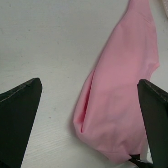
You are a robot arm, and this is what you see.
Compared with the jaws, the pink t-shirt at 121,83 is off to the right.
The pink t-shirt at 121,83 sits 45.9 centimeters from the camera.
